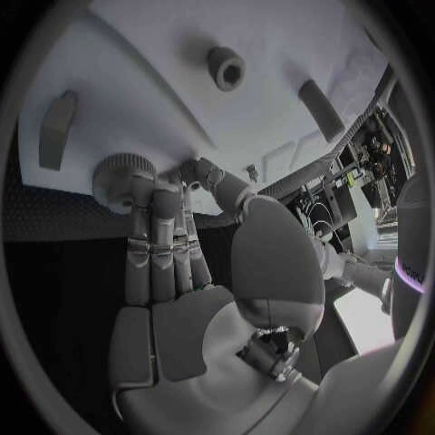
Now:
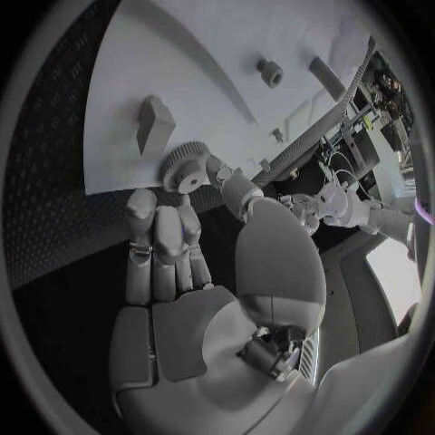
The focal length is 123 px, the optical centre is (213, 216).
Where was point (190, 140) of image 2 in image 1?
[127, 151]
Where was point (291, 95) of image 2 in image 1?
[272, 127]
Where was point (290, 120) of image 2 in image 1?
[269, 160]
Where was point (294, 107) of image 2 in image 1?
[276, 145]
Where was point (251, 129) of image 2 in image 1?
[215, 157]
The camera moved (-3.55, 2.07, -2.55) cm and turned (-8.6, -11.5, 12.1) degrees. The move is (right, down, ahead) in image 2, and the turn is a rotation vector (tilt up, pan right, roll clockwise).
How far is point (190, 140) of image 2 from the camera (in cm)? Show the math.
Match in image 1: (127, 151)
Lens distortion: too large to triangulate
Depth by eye ≈ 10.6 cm
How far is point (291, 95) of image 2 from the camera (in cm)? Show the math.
Match in image 1: (272, 127)
Lens distortion: too large to triangulate
Depth by eye ≈ 10.3 cm
